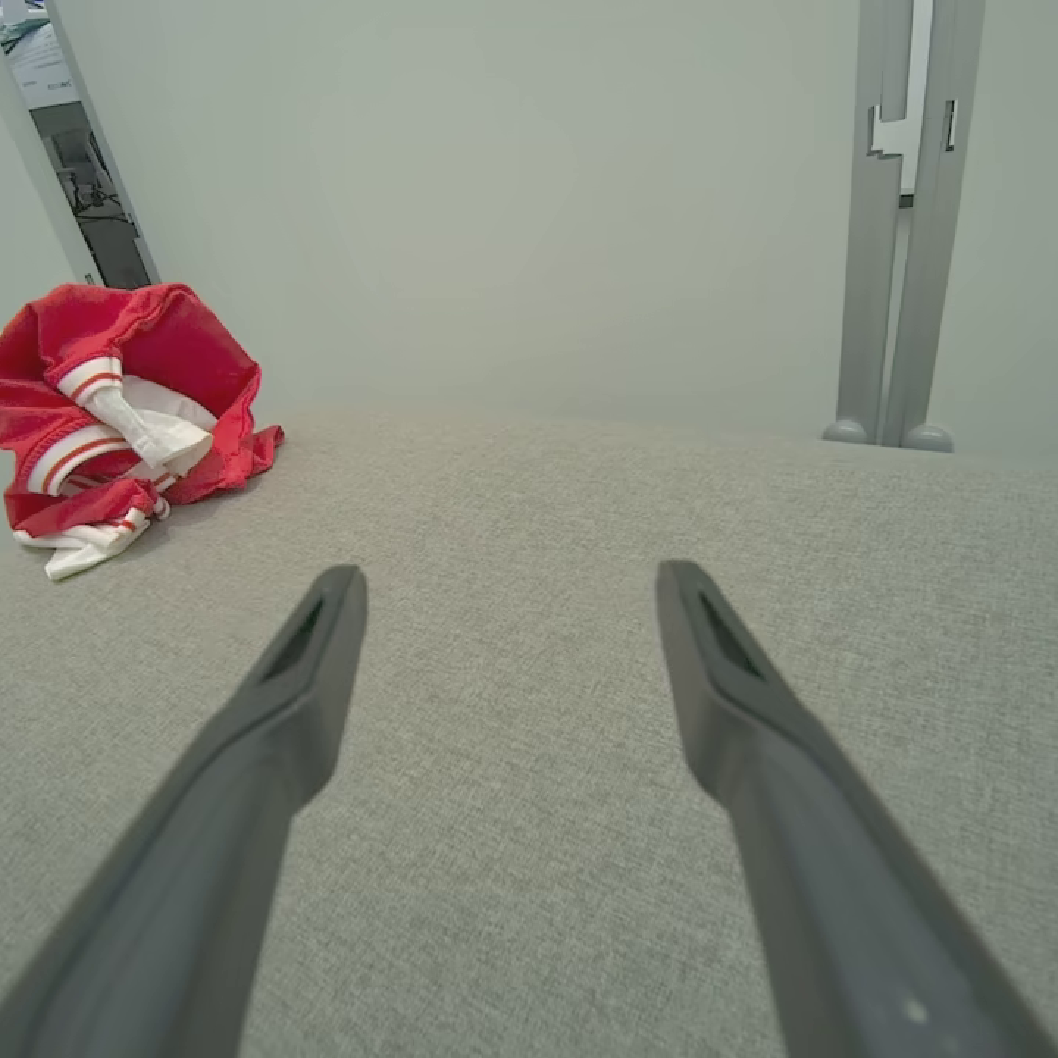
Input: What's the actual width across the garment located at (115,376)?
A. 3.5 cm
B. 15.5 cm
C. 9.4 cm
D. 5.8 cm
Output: B.
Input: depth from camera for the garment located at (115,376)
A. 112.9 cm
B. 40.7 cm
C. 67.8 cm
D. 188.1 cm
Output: B.
